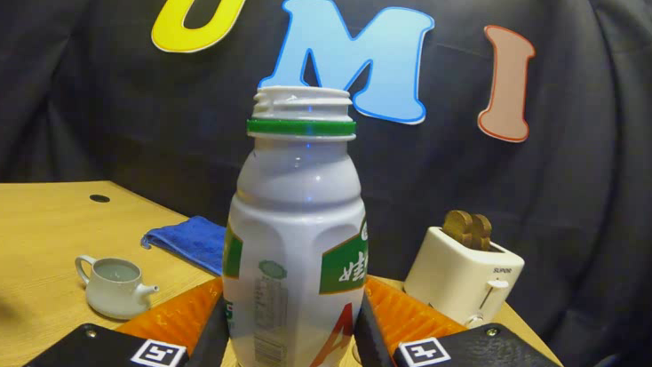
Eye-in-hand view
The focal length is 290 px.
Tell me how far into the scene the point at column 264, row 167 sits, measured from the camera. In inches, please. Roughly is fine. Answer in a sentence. The point at column 264, row 167 appears at a camera distance of 3 inches.
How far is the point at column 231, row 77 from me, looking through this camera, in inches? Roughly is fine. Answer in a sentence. The point at column 231, row 77 has a depth from the camera of 23 inches.
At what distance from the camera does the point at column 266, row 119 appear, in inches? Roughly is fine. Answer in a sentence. The point at column 266, row 119 has a depth from the camera of 3 inches.
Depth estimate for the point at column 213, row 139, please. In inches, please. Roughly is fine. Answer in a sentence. From the lens, the point at column 213, row 139 is about 24 inches away.
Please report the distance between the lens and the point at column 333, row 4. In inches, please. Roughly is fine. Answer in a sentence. Along the camera's viewing axis, the point at column 333, row 4 is 21 inches out.
